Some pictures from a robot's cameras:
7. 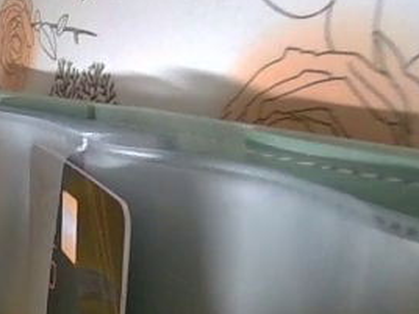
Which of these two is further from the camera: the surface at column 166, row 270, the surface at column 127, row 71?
The surface at column 127, row 71
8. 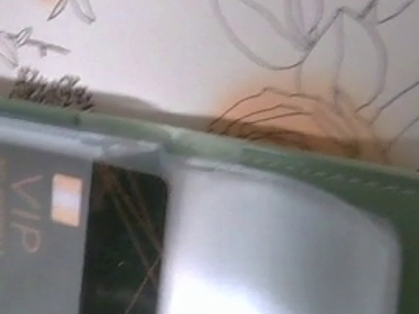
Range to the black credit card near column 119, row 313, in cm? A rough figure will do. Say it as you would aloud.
Thirteen centimetres
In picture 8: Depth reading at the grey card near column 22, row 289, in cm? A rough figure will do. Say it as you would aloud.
Fifteen centimetres
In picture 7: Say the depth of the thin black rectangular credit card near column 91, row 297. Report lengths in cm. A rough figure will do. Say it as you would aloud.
Eleven centimetres
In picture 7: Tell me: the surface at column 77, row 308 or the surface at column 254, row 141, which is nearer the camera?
The surface at column 254, row 141
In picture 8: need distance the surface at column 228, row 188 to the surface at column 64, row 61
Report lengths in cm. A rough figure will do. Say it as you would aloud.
Six centimetres
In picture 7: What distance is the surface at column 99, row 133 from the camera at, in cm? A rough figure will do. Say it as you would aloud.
Eleven centimetres
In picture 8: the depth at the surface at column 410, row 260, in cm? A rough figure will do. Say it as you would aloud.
Eleven centimetres
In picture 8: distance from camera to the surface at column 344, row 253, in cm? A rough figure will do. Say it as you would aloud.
Eleven centimetres
